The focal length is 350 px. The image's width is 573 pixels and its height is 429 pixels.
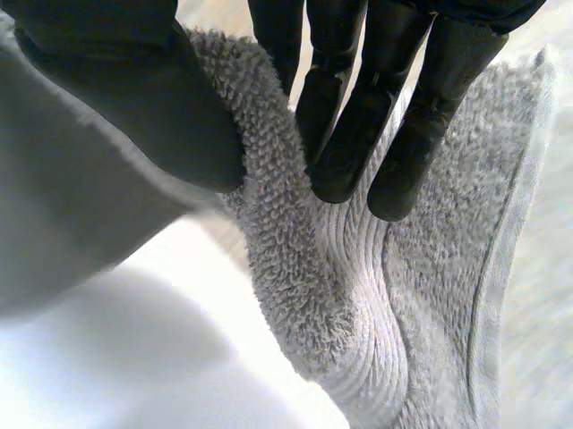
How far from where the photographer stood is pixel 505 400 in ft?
1.766

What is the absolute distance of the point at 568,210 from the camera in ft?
1.762

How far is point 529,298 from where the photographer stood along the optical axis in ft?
1.775

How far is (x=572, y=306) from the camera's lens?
1.718ft

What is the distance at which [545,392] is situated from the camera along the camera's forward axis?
1.718 ft

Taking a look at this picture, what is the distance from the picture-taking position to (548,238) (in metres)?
0.541

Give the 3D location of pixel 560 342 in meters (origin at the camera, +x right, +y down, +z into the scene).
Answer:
(0.416, 0.197, 0.523)

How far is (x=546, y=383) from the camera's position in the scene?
524 mm

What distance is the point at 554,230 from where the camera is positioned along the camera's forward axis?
0.540m

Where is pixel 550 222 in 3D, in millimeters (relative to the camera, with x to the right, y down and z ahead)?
(414, 18, 542)
